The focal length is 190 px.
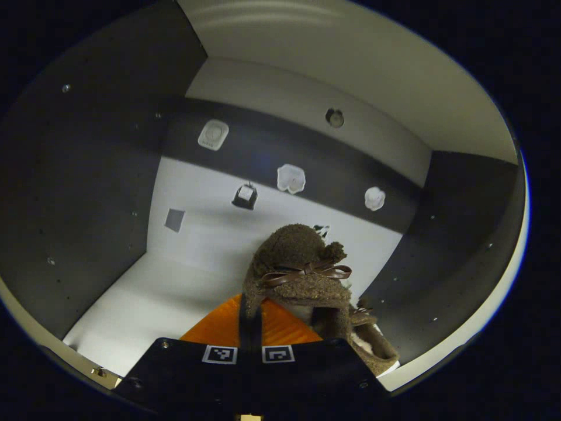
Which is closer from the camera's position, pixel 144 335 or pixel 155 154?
pixel 144 335

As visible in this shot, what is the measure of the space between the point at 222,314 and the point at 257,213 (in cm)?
20.0

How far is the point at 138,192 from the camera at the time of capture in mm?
206

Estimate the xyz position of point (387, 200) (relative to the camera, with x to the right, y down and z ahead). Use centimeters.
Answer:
(19.5, -2.0, 29.9)

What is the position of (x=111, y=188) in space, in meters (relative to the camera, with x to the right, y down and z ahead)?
(-0.180, -0.029, 0.139)

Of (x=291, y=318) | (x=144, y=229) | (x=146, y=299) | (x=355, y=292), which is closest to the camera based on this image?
(x=291, y=318)

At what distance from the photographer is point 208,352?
5.2 cm

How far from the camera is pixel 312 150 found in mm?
259

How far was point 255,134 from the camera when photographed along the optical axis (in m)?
0.24

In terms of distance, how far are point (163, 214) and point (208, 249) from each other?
0.10 metres

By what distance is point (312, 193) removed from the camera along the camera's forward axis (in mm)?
283

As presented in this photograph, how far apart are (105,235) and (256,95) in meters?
0.29

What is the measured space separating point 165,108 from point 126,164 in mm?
104

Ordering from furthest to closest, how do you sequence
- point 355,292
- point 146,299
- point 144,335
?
point 355,292
point 146,299
point 144,335

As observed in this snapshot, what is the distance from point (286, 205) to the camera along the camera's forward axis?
28.6cm

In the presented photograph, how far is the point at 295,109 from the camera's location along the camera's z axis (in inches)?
9.30

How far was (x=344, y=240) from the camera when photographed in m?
0.32

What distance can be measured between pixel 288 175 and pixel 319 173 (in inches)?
1.91

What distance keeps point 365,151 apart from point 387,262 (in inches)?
10.35

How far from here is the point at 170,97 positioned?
0.18 m

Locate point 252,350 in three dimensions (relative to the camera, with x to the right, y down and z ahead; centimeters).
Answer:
(-0.9, 7.3, 6.2)

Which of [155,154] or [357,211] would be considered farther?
[357,211]
